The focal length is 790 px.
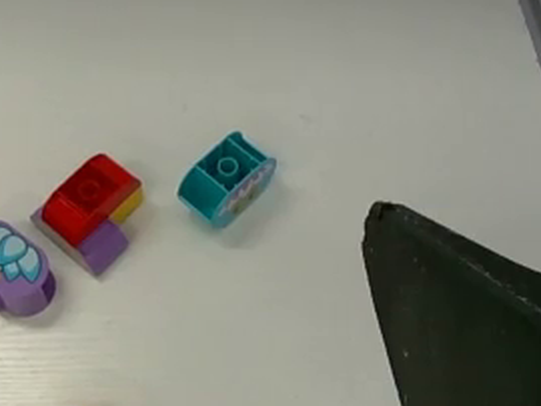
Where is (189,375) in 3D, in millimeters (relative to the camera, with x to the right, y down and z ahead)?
(-50, 102, 486)

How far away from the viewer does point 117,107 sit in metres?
0.576

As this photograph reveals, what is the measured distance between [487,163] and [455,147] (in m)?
0.023

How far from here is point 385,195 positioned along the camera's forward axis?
55.8 centimetres

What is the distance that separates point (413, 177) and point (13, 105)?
293 millimetres

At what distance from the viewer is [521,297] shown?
0.335ft

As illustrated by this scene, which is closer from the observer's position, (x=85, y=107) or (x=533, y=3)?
(x=85, y=107)

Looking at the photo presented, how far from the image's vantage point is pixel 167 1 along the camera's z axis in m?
0.632

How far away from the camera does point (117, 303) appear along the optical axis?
503 millimetres

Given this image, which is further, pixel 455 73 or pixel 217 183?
pixel 455 73

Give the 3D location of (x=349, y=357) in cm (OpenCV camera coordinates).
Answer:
(4.5, 9.1, 50.1)

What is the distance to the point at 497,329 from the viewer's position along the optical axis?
10.3cm

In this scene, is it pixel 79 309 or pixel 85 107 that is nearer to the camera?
pixel 79 309

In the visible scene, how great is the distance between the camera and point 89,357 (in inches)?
19.11

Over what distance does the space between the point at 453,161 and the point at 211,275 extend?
0.188 meters

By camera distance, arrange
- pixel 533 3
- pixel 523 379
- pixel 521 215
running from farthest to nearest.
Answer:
pixel 533 3, pixel 521 215, pixel 523 379

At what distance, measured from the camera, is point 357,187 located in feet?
1.833

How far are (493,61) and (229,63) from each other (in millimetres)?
197

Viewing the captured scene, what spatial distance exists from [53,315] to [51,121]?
151mm

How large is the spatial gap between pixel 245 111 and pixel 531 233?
205 mm

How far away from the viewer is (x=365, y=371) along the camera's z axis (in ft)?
1.634

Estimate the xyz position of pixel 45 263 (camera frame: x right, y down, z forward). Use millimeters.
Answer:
(-139, 38, 480)

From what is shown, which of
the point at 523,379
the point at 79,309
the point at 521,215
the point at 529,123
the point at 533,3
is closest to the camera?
the point at 523,379
